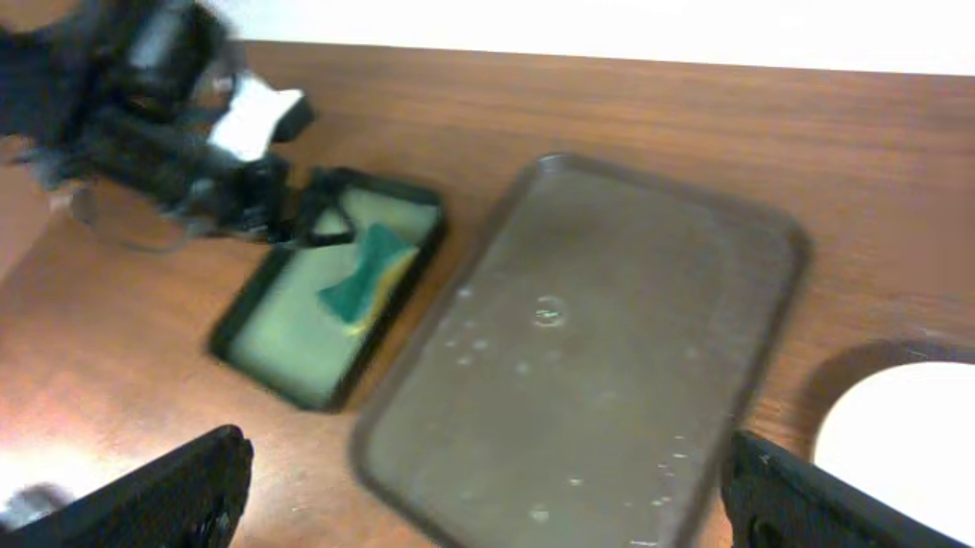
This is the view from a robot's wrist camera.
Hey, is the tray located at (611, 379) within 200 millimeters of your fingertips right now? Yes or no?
No
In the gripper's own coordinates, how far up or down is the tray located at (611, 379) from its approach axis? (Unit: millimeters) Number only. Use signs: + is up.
-200
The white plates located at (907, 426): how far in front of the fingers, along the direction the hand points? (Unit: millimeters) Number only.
213
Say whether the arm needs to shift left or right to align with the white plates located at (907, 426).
right
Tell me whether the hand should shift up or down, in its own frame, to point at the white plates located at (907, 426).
down
